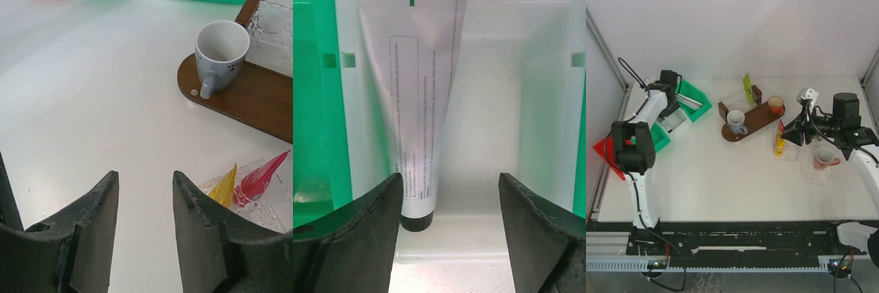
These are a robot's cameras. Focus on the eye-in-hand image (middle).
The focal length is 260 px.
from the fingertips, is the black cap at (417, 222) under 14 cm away Yes
